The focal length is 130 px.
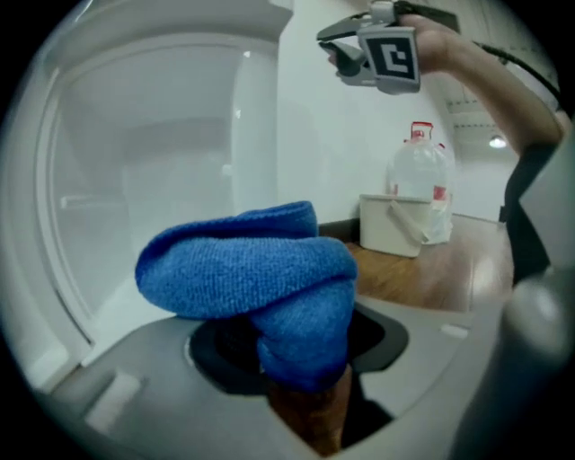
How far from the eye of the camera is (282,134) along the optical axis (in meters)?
0.340

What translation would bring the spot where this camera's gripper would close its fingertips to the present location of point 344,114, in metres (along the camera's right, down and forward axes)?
(0.191, -0.484, 0.288)

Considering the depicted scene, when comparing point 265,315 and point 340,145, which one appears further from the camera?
point 340,145

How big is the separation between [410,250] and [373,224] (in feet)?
0.486

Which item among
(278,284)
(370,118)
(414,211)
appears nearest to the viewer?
(278,284)

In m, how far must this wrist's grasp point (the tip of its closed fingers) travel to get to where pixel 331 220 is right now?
0.402

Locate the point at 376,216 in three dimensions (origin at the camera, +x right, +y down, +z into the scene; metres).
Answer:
(0.279, -0.043, 0.398)

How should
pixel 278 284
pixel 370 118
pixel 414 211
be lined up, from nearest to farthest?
pixel 278 284
pixel 414 211
pixel 370 118

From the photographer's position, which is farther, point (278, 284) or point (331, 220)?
point (331, 220)

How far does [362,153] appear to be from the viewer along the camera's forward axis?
0.465 meters

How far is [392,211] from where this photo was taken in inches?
14.25

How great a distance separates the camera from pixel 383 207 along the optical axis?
378 millimetres

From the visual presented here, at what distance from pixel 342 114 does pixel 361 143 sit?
135mm

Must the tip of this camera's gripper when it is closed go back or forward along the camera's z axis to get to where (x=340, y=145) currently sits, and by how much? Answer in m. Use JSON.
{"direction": "forward", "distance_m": 0.312}

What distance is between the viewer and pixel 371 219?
41.2 cm

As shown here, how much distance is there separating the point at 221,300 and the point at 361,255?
0.425 m

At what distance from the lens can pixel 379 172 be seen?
1.729 ft

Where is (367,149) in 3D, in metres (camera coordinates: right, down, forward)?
(0.319, -0.333, 0.473)

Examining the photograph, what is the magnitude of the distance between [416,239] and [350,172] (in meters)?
0.324

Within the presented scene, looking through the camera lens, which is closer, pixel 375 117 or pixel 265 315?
pixel 265 315

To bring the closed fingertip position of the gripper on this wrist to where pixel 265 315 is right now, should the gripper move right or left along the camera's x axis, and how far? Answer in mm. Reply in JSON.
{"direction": "left", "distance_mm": 21}

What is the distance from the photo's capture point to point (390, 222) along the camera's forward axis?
0.373 meters

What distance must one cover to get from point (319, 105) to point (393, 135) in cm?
48.6

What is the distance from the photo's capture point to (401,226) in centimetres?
35.4

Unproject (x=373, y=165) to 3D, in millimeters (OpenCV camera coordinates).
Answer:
(354, -275, 502)

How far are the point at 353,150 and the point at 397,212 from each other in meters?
0.280

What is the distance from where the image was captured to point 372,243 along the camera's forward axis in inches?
16.72
